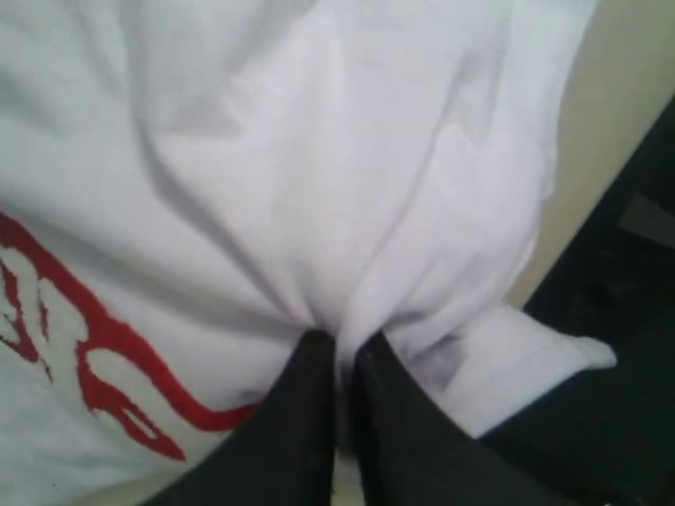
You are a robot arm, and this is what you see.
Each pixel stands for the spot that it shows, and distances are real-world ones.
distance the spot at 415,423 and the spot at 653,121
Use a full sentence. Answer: Measured in 3D, the distance from the spot at 415,423 to the spot at 653,121 is 165 millimetres.
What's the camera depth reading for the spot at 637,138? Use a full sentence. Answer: From the lens, the spot at 637,138 is about 191 millimetres away.
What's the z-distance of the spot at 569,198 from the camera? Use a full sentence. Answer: The depth at the spot at 569,198 is 205 millimetres.
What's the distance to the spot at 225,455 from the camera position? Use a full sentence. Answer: The spot at 225,455 is at a depth of 70 millimetres.
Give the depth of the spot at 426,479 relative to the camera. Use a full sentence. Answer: Looking through the camera, the spot at 426,479 is about 63 millimetres away.
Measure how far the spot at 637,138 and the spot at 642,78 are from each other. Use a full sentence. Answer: The spot at 637,138 and the spot at 642,78 are 22 millimetres apart.
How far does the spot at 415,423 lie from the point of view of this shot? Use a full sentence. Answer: The camera sees the spot at 415,423 at a depth of 78 millimetres.
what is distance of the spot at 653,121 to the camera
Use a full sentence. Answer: Seen from the camera, the spot at 653,121 lies at a depth of 188 millimetres.
